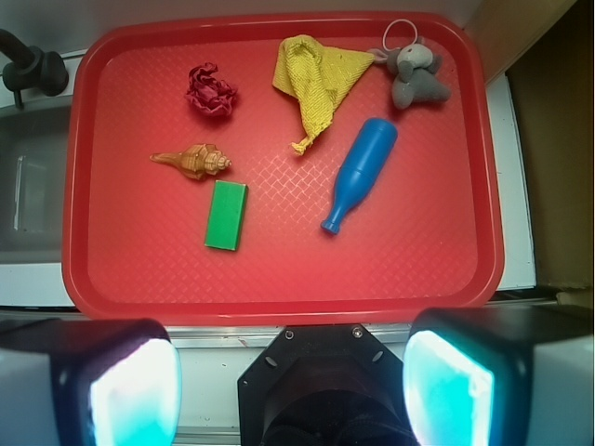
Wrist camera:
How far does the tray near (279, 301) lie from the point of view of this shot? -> Depth: 285 mm.
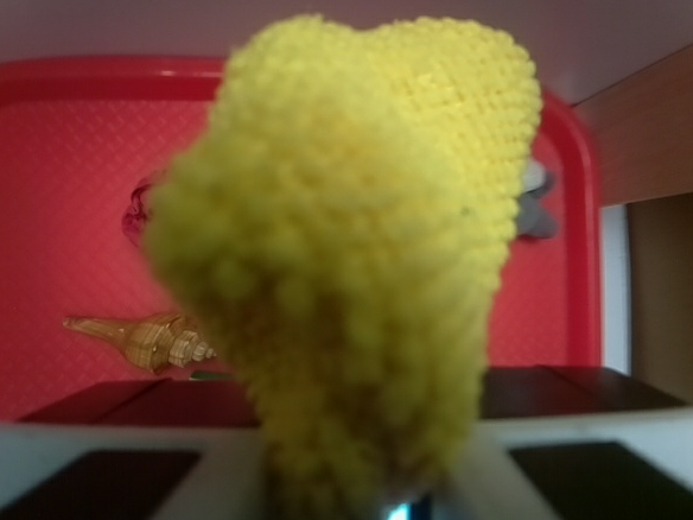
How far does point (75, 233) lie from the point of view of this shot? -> Depth: 211 mm.
